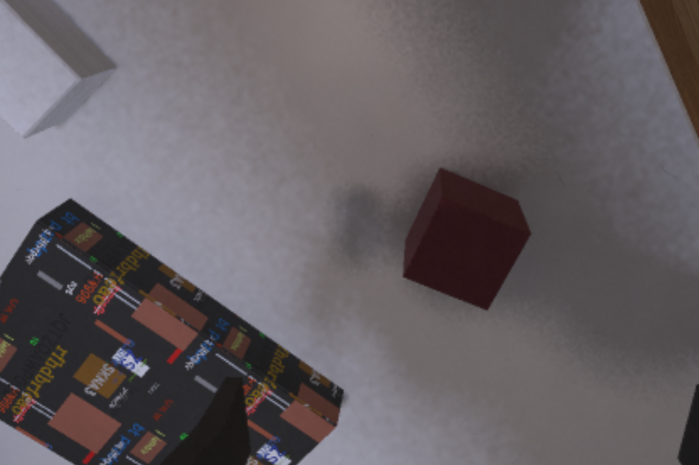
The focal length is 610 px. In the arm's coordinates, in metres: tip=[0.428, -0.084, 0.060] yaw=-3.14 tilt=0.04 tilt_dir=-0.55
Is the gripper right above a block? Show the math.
Block: pixel (465, 240)
Spot straight below the gripper: (448, 234)
Error right in the picture ≈ 0.007 m
Error up in the picture ≈ -0.003 m
Picture right, in the arm's axes = (cos(yaw), sin(yaw)) = (cos(-3.14), sin(-3.14)) = (-1.000, -0.002)
Picture up, in the arm's axes = (-sin(yaw), cos(yaw)) = (0.002, -1.000)
Move = error right × picture right + error up × picture up = 0.007 × (-1.000, -0.002) + (-0.003) × (0.002, -1.000) = (-0.007, 0.003) m
New position = tip + move = (0.428, -0.084) + (-0.007, 0.003) = (0.421, -0.081) m
Length of the move = √((-0.007)² + 0.003²) = 0.008 m
Lined up (within 0.02 m)? 0.008 < 0.02, so yes
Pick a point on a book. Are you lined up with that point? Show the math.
Book: pixel (128, 361)
Spot straight below the gripper: (448, 234)
Error right in the picture ≈ -0.151 m
Error up in the picture ≈ -0.078 m
Picture right, in the arm's axes = (cos(yaw), sin(yaw)) = (cos(-3.14), sin(-3.14)) = (-1.000, -0.002)
Picture up, in the arm's axes = (-sin(yaw), cos(yaw)) = (0.002, -1.000)
Move = error right × picture right + error up × picture up = -0.151 × (-1.000, -0.002) + (-0.078) × (0.002, -1.000) = (0.151, 0.078) m
New position = tip + move = (0.428, -0.084) + (0.151, 0.078) = (0.579, -0.006) m
Length of the move = √(0.151² + 0.078²) = 0.170 m
Lined up (within 0.02 m)? 0.170 ≥ 0.02, so no
